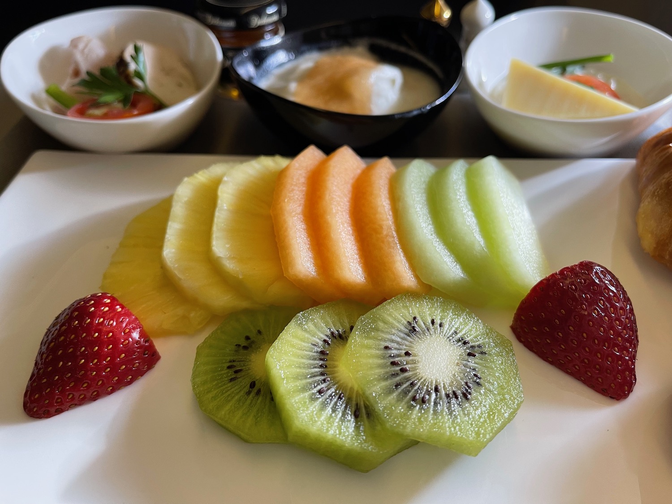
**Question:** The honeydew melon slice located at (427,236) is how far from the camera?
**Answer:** about 23.3 cm

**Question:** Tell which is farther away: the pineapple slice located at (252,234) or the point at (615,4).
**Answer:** the point at (615,4)

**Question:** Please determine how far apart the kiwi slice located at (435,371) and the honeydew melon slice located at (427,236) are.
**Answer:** about 4.5 cm

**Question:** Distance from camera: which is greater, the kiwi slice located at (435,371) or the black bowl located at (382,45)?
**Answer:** the black bowl

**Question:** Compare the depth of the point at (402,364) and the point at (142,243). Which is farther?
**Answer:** the point at (142,243)

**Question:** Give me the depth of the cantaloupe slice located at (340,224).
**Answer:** about 23.5 cm

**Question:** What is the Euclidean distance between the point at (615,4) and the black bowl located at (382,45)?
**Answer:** about 13.5 cm

